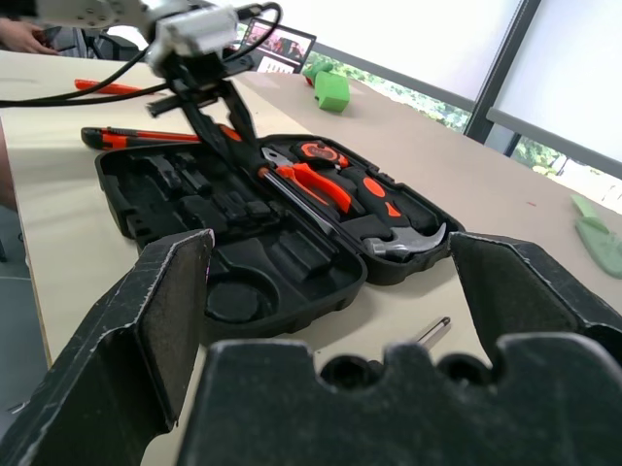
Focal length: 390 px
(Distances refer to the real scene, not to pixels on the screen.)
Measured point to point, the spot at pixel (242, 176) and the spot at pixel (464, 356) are 14 inches apart.
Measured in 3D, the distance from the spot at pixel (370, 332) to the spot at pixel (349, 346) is 1 inch.
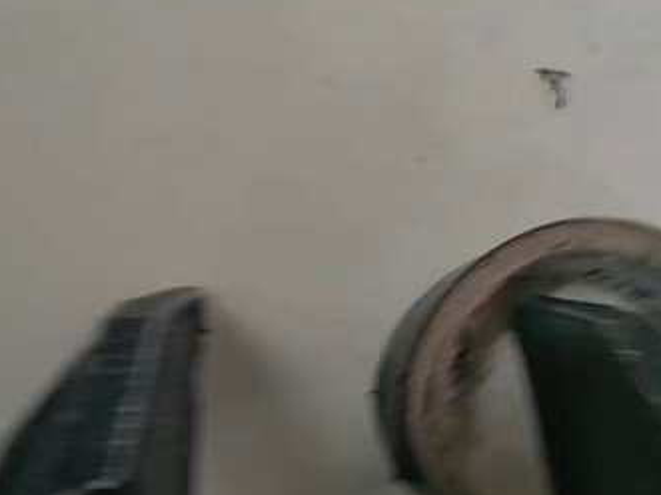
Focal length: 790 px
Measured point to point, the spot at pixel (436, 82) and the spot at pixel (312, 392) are 2 inches apart.
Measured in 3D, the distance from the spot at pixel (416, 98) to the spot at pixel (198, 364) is 2 inches.
